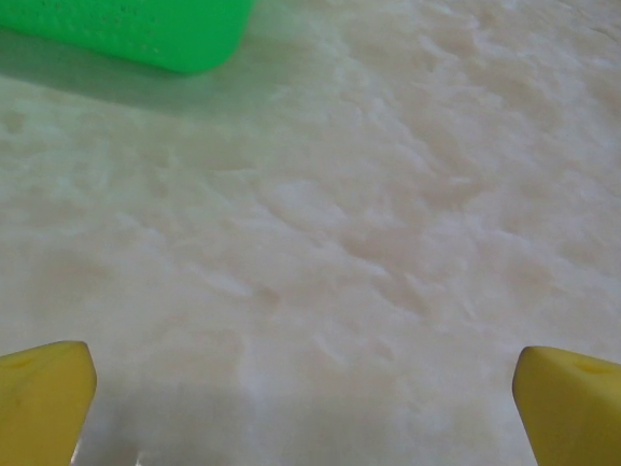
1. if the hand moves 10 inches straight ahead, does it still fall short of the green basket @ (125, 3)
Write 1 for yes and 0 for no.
0
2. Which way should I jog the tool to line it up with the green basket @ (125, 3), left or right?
left
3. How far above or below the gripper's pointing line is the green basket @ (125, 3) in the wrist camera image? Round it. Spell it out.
three inches up
